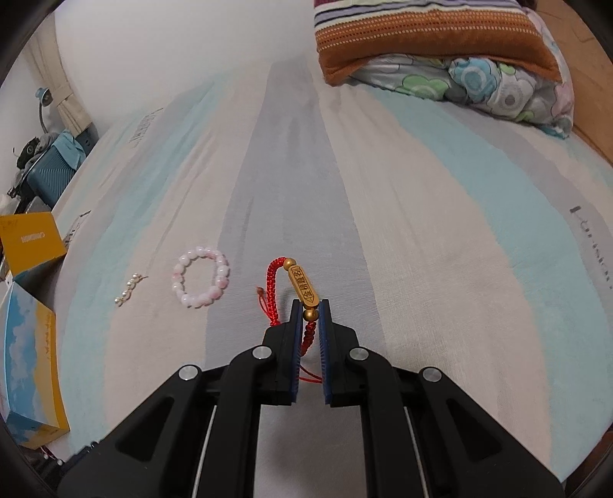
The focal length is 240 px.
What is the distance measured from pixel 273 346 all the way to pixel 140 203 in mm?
415

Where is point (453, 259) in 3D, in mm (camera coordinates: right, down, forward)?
(130, 8, 193)

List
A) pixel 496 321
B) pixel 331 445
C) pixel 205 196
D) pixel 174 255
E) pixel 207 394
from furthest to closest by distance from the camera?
pixel 205 196 → pixel 174 255 → pixel 496 321 → pixel 331 445 → pixel 207 394

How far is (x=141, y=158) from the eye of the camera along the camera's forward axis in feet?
1.60

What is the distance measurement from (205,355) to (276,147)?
1.057ft

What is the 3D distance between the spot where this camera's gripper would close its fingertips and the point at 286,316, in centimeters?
6.3

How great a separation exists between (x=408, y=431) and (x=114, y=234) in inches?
18.12

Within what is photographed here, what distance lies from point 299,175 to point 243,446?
29.7 cm

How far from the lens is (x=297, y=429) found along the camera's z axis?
0.13 m

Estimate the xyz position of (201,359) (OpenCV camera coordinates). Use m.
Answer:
(-0.096, 0.092, 0.171)

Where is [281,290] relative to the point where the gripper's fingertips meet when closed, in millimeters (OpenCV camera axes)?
(-29, -3, 72)

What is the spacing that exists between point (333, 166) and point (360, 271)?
0.17m

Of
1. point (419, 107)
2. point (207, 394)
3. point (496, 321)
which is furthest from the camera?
point (419, 107)

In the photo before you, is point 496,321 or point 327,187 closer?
point 496,321

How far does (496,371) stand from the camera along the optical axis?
128mm

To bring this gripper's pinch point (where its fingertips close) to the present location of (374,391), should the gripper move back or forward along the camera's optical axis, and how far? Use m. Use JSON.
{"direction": "back", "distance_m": 0.072}

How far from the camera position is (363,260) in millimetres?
208

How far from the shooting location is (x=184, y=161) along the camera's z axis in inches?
15.89

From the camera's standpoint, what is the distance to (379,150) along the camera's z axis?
0.32 meters

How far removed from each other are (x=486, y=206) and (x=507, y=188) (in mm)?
71

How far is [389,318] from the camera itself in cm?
17.4

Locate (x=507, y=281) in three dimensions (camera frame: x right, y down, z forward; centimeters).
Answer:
(18.5, 2.9, 16.8)

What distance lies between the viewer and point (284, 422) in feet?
0.45

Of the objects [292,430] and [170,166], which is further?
[170,166]

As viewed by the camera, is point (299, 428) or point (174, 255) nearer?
point (299, 428)

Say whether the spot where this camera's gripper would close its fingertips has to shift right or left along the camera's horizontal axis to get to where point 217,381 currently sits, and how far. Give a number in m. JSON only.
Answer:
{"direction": "left", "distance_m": 0.034}

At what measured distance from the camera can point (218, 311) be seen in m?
0.20
